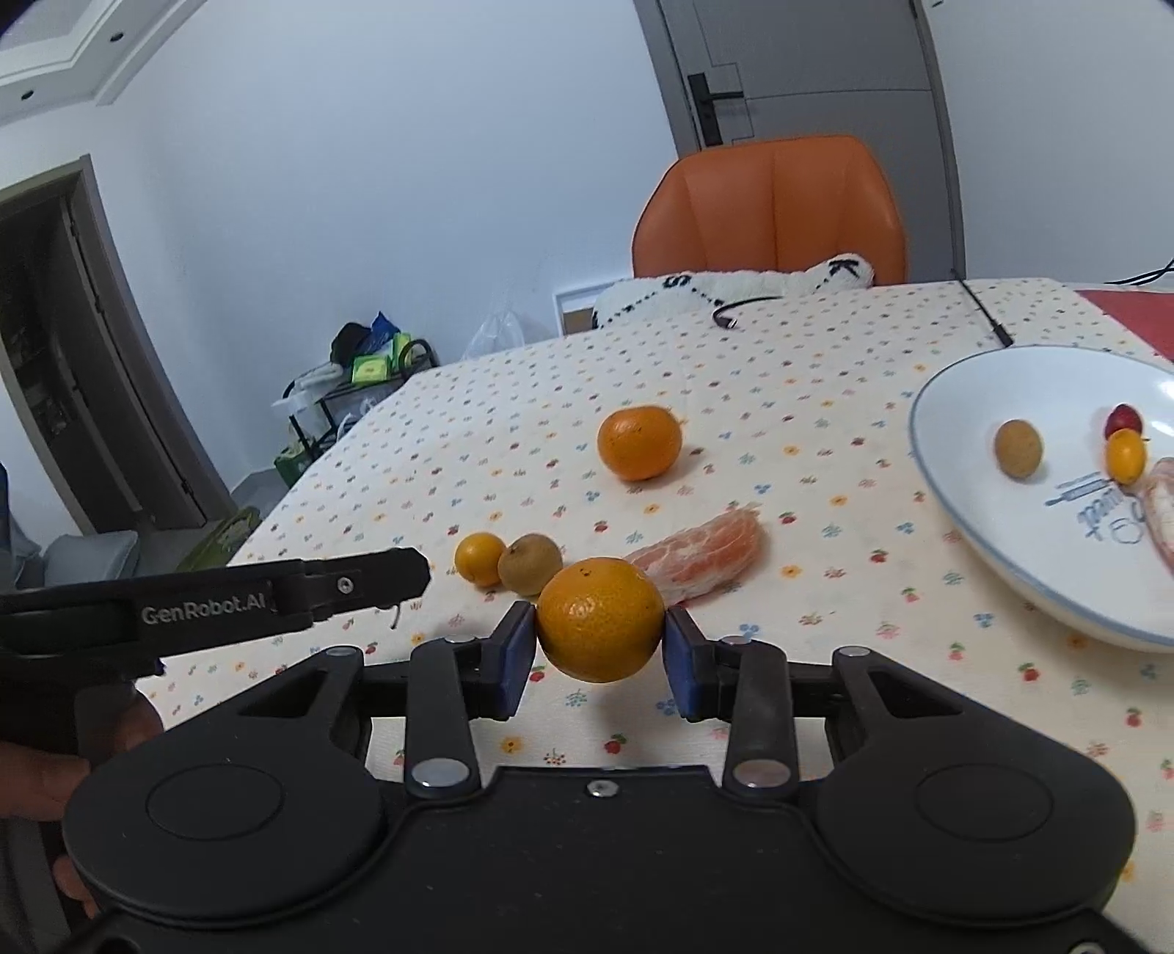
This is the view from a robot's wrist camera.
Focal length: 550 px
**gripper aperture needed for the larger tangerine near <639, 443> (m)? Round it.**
0.04 meters

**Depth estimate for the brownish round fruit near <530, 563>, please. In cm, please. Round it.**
23 centimeters

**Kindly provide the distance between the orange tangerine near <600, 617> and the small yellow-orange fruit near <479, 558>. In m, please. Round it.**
0.13 meters

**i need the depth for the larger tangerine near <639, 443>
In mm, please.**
269 millimeters

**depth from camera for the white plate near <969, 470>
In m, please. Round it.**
0.20 meters

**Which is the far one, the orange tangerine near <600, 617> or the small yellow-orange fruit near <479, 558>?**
the small yellow-orange fruit

